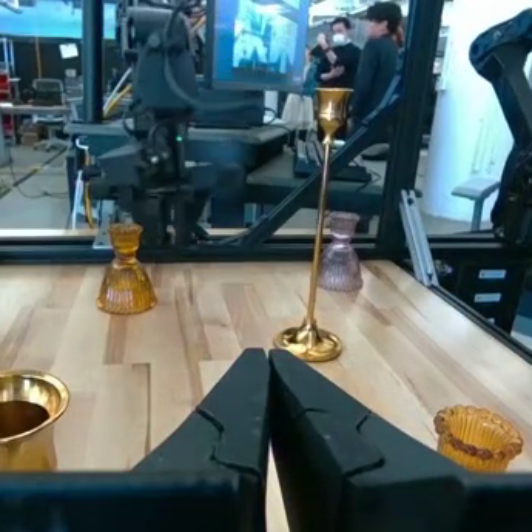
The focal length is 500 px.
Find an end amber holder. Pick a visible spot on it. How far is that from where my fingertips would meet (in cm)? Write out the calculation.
Where the fingertips would meet: at (269, 370), depth ≈ 11.0 cm
End amber holder: at (128, 298), depth ≈ 55.9 cm
Forward = object depth - fingertip depth = 55.9 - 11.0 = 44.9 cm
Right of the fingertips ≈ -11.6 cm
Down from the fingertips ≈ -0.1 cm
Total distance = sqrt(forward^2 + right^2 + down^2) = sqrt(44.9^2 + (-11.6)^2 + (-0.1)^2) = 46.4 cm
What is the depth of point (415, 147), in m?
0.721
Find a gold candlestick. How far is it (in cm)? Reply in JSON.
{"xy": [313, 344], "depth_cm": 48.9}
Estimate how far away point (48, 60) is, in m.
3.405
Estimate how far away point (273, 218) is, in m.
0.742
